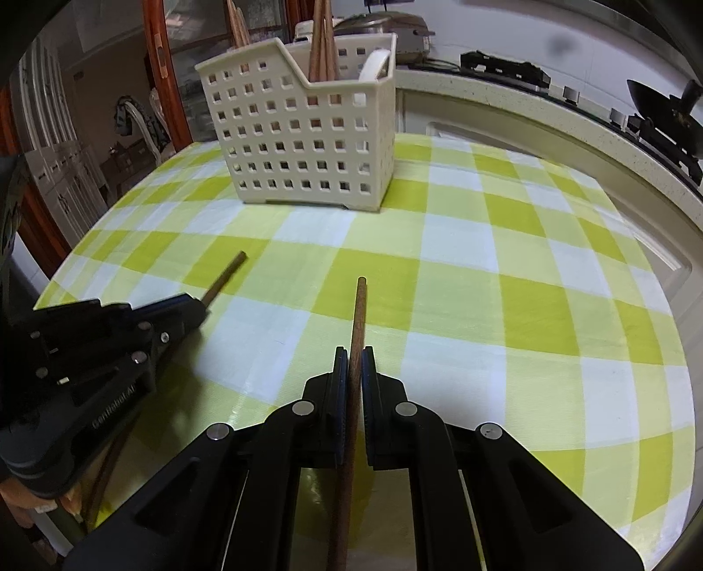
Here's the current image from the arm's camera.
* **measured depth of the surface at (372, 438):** 7.0 cm
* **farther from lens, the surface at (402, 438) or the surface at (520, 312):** the surface at (520, 312)
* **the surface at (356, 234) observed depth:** 20.0 cm
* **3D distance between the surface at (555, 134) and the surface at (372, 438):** 48.3 cm
